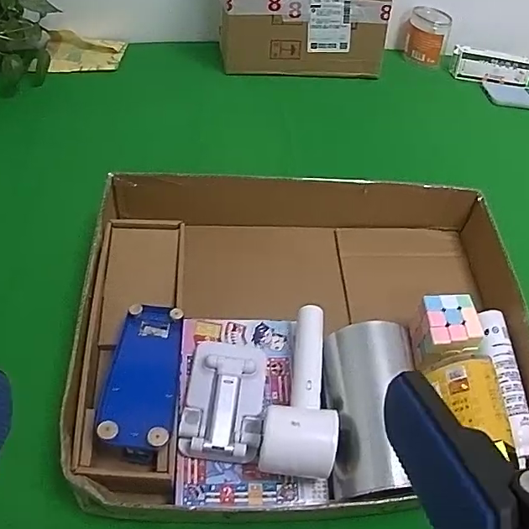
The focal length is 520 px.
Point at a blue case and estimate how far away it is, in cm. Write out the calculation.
Location: (138, 385)
Opposite edges: (102, 377), (180, 389)
Apparent span = sqrt((180 - 102)^2 + (389 - 377)^2) = 79 px
Physical span ≈ 6.7 cm
Distance from the camera = focal length * physical span / apparent span = 520 * 6.7 / 79 = 44.1 cm
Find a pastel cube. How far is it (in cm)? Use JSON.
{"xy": [442, 322], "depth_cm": 43.6}
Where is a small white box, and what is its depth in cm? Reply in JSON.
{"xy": [489, 62], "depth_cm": 84.4}
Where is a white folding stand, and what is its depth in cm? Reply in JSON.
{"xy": [222, 405], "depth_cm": 41.1}
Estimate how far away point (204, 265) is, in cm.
57.5
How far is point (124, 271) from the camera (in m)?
0.50
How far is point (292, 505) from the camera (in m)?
0.37
